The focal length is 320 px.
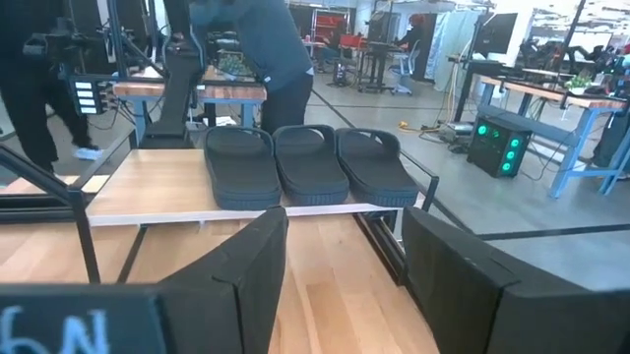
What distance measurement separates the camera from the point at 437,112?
4.50 metres

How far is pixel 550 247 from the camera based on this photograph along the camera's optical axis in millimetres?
2022

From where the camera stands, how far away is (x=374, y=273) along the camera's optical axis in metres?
0.49

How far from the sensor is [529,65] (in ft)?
10.32

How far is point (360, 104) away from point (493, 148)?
2303 mm

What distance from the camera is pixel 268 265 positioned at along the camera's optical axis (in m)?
0.08

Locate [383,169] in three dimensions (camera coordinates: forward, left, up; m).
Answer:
(0.425, -0.092, 0.008)

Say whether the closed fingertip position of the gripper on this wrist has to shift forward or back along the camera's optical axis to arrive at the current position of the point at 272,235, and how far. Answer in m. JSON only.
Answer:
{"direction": "back", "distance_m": 0.024}

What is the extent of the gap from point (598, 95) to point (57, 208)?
11.087ft

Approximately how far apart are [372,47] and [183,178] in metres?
4.86

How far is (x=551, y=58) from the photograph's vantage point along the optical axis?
3.03 meters

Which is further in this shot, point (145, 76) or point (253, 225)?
point (145, 76)

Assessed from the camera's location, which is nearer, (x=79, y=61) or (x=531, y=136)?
(x=79, y=61)

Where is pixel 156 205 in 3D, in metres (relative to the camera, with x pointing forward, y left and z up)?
(0.356, 0.177, -0.033)

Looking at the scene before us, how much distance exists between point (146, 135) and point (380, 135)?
0.40m

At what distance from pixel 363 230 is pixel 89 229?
1.382 feet

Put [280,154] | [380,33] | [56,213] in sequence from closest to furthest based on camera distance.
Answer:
[280,154]
[56,213]
[380,33]

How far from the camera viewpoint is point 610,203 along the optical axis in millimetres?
2634

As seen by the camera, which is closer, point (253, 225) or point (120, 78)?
point (253, 225)

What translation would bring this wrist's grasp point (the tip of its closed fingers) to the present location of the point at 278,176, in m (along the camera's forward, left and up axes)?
(0.297, 0.056, 0.018)

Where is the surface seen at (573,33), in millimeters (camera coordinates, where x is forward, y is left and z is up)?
(3002, -2453, 1343)

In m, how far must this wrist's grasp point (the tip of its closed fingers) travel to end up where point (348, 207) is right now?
0.28

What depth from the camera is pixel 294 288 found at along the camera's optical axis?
0.45 meters

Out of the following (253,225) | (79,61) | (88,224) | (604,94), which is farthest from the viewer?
(604,94)

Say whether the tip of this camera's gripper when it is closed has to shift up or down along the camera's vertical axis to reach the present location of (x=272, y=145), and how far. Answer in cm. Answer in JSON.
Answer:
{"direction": "up", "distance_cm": 6.2}

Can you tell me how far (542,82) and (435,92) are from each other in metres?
1.88

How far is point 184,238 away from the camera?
21.04 inches
